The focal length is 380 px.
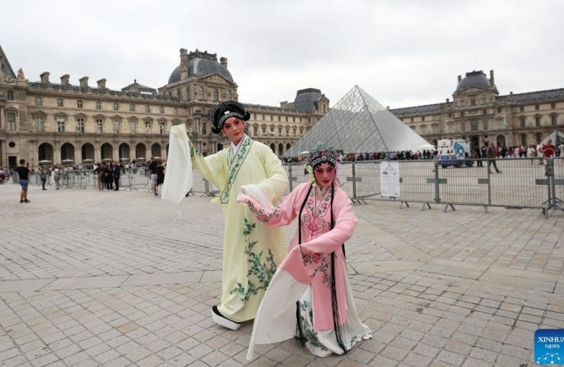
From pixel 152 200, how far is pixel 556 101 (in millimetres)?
73360

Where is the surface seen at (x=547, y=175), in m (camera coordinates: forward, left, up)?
(6.97, -4.88, 0.14)

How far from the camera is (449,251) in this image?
188 inches

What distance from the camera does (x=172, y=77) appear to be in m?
62.3

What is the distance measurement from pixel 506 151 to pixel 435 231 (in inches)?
1385

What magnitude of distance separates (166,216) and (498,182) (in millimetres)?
7395

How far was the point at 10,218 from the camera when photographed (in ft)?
29.5

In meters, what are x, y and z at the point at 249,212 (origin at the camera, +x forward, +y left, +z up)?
(2.78, 0.24, -0.22)

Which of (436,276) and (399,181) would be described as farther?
(399,181)

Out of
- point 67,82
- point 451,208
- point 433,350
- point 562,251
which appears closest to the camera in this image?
point 433,350

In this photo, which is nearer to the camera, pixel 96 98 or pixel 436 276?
pixel 436 276

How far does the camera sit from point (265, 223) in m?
2.48

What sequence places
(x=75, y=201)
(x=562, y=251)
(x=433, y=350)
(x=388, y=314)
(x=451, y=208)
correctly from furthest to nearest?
(x=75, y=201), (x=451, y=208), (x=562, y=251), (x=388, y=314), (x=433, y=350)

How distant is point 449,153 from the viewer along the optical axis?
27.6 m

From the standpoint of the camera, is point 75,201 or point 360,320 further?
point 75,201

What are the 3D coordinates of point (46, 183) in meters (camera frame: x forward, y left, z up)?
(25.12, 15.78, 0.00)

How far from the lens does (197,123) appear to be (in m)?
56.6

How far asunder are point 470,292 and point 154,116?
53869 mm

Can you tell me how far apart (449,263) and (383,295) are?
4.33ft

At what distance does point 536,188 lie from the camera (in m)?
7.58

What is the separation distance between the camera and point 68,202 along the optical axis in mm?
12518

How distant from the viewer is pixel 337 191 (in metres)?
2.43

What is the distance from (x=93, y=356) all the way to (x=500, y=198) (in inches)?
315
